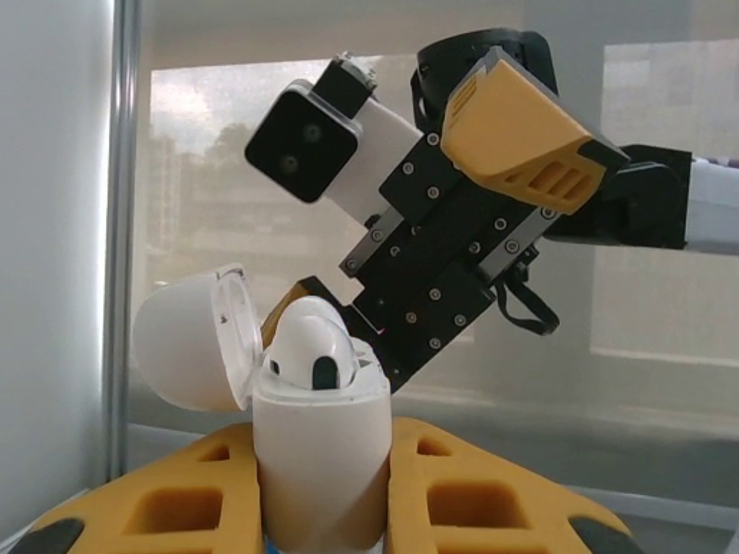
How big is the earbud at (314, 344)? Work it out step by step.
Real size ≈ 1.2 cm
Edges: (277, 330), (356, 361)
Apparent size = √((356 − 277)² + (361 − 330)²) = 85 px
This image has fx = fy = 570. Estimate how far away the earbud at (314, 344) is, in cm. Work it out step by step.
Depth = focal length × real size / apparent size = 570 × 1.2 / 85 = 8.0 cm
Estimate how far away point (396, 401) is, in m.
0.848
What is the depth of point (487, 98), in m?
0.157
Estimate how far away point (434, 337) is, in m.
0.246
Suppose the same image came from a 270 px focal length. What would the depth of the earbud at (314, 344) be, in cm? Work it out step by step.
Depth = focal length × real size / apparent size = 270 × 1.2 / 85 = 3.8 cm
